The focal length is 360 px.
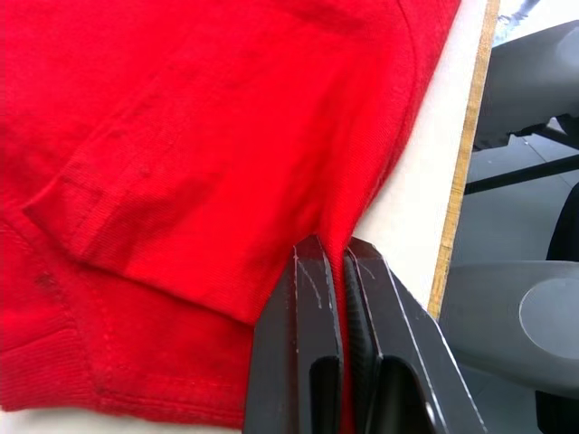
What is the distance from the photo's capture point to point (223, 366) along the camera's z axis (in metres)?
0.085

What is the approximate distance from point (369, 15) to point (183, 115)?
78 mm

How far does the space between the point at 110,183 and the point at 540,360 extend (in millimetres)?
298

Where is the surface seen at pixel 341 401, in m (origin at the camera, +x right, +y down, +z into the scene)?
(0.009, 0.032, 0.061)

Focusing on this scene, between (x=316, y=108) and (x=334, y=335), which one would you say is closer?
(x=334, y=335)

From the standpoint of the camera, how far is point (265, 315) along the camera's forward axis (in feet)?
0.217

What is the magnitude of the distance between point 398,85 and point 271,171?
0.050 m

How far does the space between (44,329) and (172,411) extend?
0.037 m

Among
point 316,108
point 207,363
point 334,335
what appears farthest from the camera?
point 316,108

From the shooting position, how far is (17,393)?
0.262ft

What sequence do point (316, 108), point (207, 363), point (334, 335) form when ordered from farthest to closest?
point (316, 108) > point (207, 363) > point (334, 335)

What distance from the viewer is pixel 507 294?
0.291 meters

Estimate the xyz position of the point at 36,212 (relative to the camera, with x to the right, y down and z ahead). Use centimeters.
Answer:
(-6.8, -0.1, 9.5)

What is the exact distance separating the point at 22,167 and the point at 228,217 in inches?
2.45

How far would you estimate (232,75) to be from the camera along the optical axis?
0.124 m

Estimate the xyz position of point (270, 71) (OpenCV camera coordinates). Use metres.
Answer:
(-0.007, -0.052, 0.128)

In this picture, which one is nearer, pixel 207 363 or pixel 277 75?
pixel 207 363

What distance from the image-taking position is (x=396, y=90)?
0.369 feet

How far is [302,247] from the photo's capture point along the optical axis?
0.260 feet

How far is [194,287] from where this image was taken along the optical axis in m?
0.090

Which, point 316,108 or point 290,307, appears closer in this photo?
point 290,307

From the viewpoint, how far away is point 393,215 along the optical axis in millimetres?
120

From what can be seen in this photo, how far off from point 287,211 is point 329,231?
0.021m
